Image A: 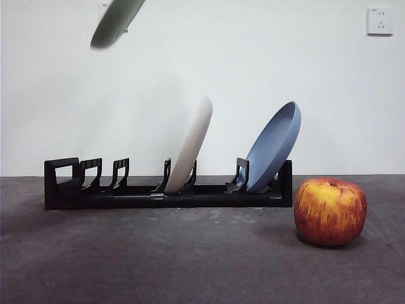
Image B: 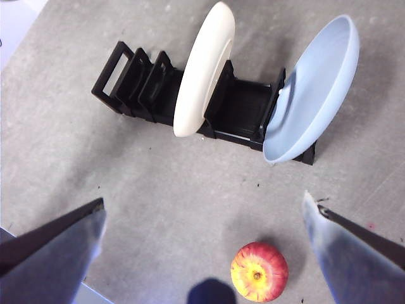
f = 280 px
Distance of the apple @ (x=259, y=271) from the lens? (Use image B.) The camera is 0.348 m from the apple @ (x=259, y=271).
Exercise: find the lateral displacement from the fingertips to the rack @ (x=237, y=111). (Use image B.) It comes to 0.053 m to the right.
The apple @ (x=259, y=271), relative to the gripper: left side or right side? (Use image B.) From what I can see, right.
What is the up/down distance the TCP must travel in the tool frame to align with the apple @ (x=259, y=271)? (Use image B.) 0.190 m down in the wrist view.
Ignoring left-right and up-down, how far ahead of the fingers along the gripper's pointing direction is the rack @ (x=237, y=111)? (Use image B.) Approx. 0.371 m.
